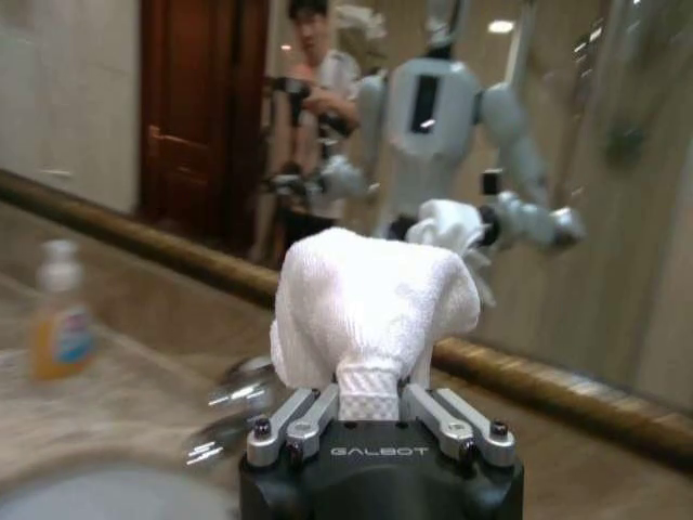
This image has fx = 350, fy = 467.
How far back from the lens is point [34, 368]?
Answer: It's about 506 millimeters away.
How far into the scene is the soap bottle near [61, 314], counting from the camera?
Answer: That's 518 millimeters.
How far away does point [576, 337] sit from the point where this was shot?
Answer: It's 2314 millimeters away.
